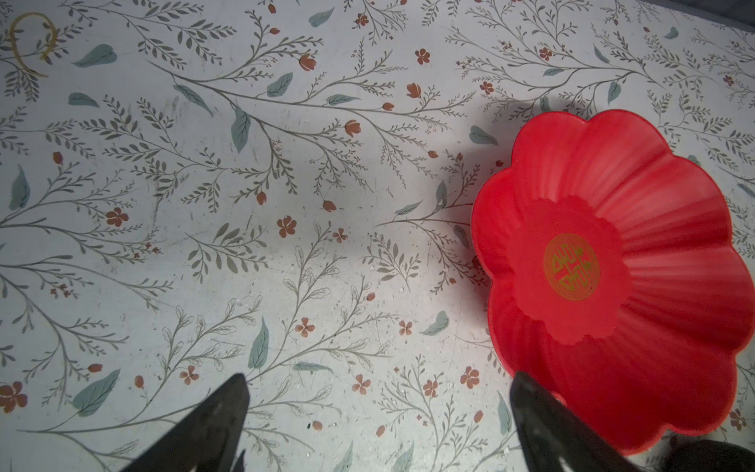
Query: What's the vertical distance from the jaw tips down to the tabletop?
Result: 128 millimetres
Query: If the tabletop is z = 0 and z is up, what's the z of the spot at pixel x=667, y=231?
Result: 23 millimetres
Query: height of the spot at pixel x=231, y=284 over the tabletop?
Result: 0 millimetres
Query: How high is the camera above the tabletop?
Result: 229 millimetres
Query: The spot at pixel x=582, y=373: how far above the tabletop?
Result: 17 millimetres
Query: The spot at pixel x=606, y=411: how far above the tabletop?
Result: 37 millimetres
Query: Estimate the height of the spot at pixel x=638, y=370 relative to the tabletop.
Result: 21 millimetres
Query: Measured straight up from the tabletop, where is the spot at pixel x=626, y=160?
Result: 31 millimetres
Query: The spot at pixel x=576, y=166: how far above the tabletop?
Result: 19 millimetres
